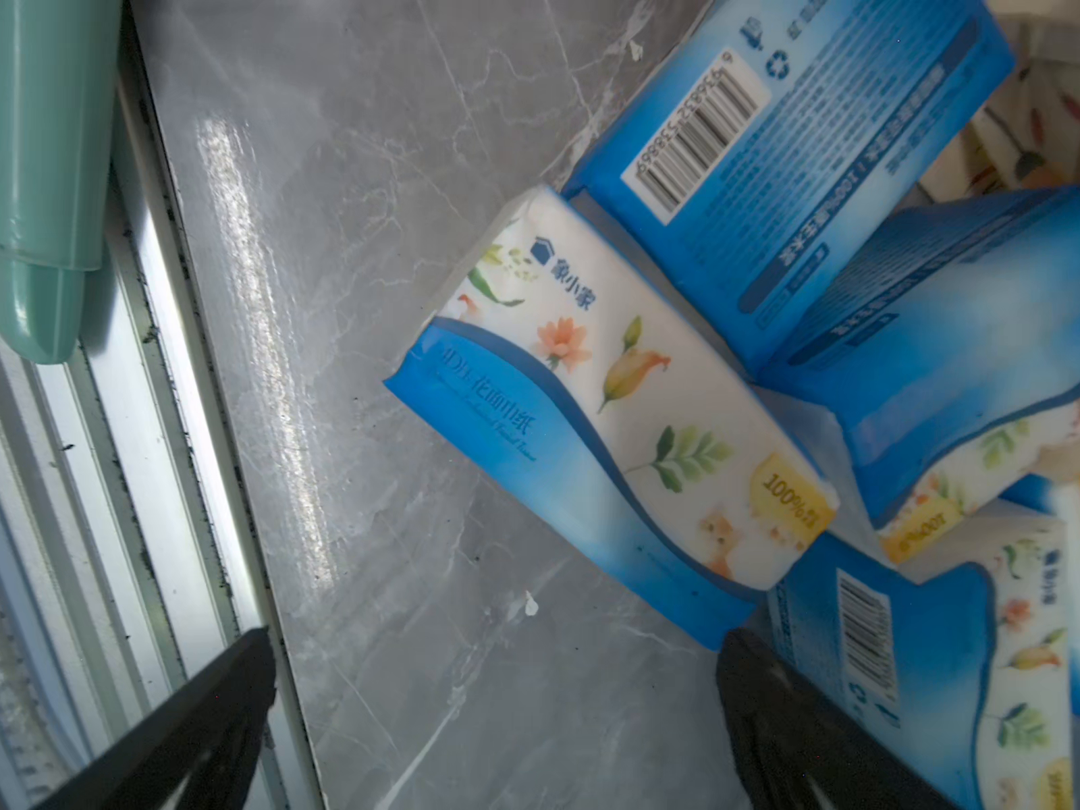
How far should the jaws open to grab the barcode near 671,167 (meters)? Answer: It measures about 0.019 m.
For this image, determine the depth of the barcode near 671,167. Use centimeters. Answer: The depth is 13.3 cm.
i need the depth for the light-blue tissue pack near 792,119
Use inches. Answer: The depth is 5.3 in.
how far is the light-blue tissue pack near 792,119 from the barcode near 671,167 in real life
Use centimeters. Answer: About 4.0 cm, straight-line.
